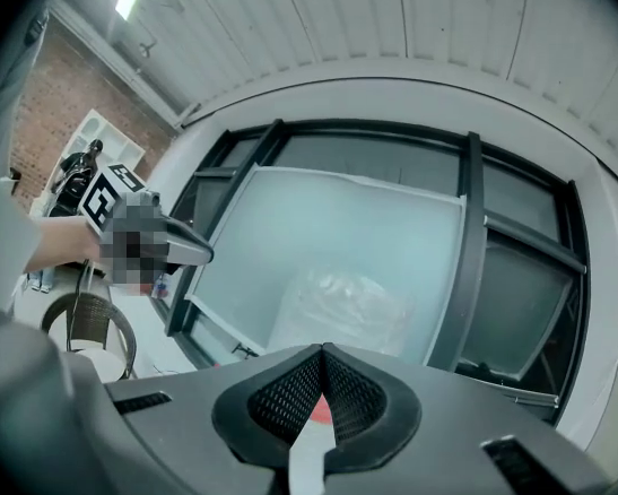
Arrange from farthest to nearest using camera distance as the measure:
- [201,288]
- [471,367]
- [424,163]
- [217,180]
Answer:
[217,180], [201,288], [424,163], [471,367]

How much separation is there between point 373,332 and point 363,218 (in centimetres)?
77.9

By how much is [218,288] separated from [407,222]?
1.30m

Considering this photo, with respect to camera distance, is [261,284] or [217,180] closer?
[261,284]

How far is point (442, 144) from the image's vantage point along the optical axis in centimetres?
92.0

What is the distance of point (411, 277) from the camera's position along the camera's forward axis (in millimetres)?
733

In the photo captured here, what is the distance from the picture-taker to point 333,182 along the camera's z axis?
3.527 feet

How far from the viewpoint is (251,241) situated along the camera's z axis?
3.852ft

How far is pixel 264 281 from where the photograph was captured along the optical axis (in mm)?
1030

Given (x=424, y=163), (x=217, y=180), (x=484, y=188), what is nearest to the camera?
(x=484, y=188)

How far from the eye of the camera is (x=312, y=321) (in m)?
0.29

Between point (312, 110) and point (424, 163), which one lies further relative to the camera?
point (312, 110)

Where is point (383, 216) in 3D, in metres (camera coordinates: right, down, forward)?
(0.407, -0.176, 0.882)

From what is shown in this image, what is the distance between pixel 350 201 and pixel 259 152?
1.01 meters

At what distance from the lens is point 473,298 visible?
523 millimetres

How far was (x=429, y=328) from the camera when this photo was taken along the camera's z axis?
0.63 m

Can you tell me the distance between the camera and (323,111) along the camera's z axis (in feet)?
4.05

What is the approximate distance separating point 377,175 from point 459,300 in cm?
93.1

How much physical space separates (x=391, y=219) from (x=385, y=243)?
143mm

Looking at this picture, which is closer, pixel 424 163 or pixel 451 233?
pixel 451 233

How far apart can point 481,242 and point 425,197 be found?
0.39 metres

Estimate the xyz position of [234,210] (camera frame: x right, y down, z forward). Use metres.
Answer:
(-0.609, -0.300, 1.353)

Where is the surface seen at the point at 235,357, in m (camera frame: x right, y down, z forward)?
(-0.534, 0.761, 1.039)
